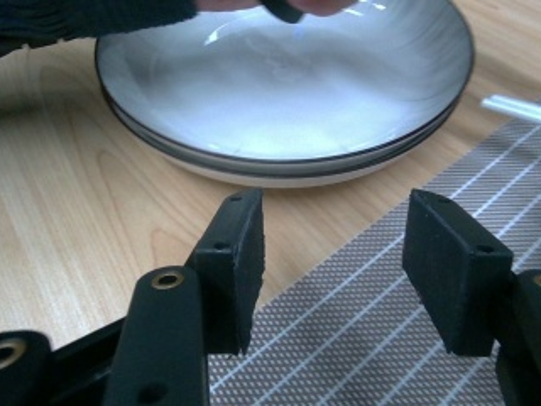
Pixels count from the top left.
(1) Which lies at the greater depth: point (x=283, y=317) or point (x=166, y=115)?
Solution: Point (x=166, y=115).
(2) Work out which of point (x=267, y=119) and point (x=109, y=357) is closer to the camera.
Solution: Point (x=109, y=357).
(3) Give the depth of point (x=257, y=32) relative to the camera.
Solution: 22.5cm.
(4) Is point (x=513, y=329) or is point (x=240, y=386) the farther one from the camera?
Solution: Point (x=240, y=386).
